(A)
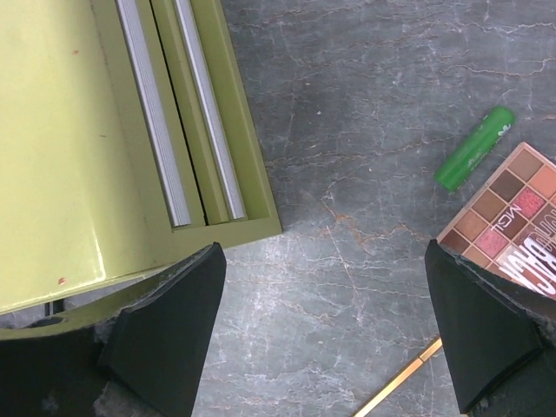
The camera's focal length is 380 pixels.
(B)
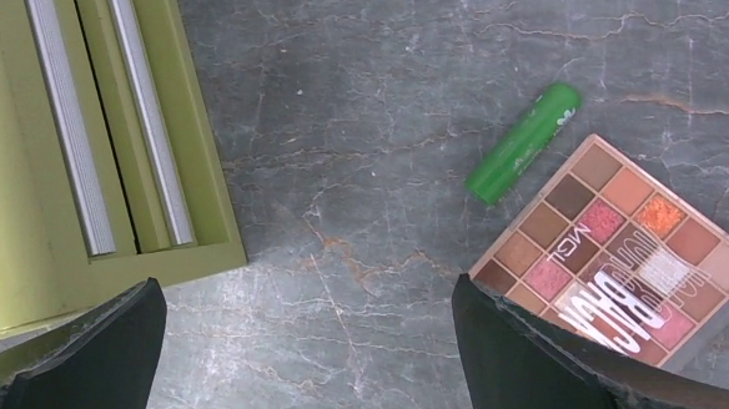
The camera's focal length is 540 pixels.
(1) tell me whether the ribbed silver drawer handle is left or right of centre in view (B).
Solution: Left.
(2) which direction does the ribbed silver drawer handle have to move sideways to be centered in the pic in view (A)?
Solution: Right.
